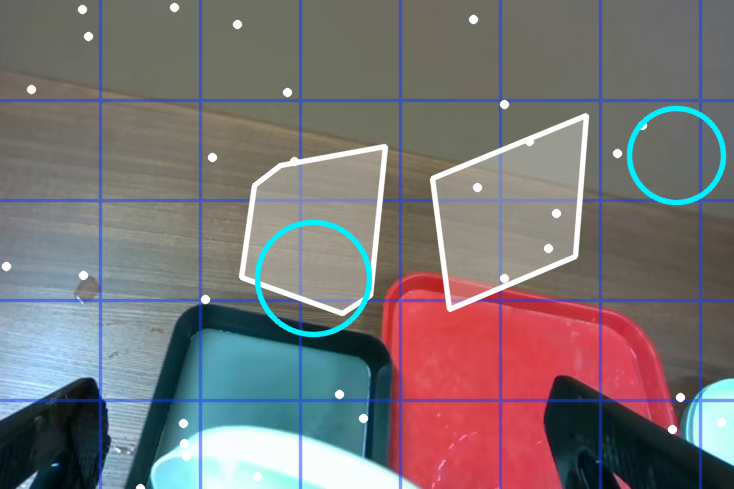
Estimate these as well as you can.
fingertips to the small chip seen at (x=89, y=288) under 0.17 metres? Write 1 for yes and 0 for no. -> 0
